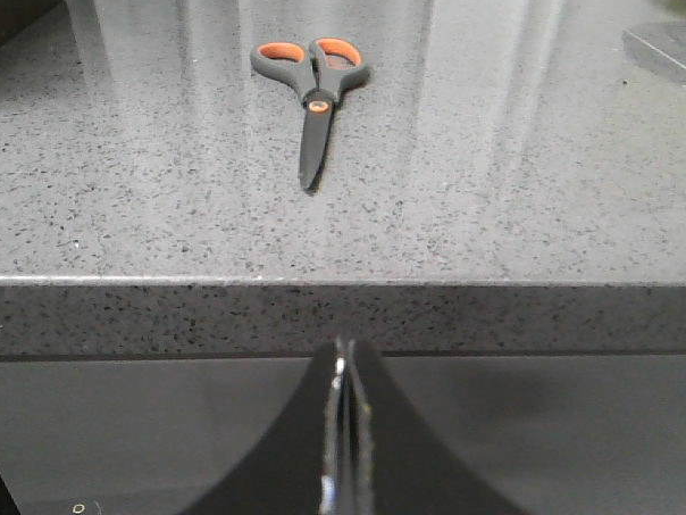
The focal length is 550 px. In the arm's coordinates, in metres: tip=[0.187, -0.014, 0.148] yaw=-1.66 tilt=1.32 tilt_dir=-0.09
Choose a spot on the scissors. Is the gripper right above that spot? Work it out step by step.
Scissors: pixel (309, 83)
Going straight down, the gripper lands at: (345, 500)
Error right in the picture ≈ -0.018 m
Error up in the picture ≈ 0.257 m
Picture right, in the arm's axes = (cos(yaw), sin(yaw)) = (cos(-1.66), sin(-1.66)) = (-0.089, -0.996)
Picture up, in the arm's axes = (-sin(yaw), cos(yaw)) = (0.996, -0.089)
Move = error right · picture right + error up · picture up = -0.018 · (-0.089, -0.996) + 0.257 · (0.996, -0.089) = (0.258, -0.005) m
Target = tip + move = (0.187, -0.014) + (0.258, -0.005) = (0.445, -0.019) m
Distance to move = √(0.258² + (-0.005)²) = 0.258 m
Lined up (within 0.02 m)? 0.258 ≥ 0.02, so no
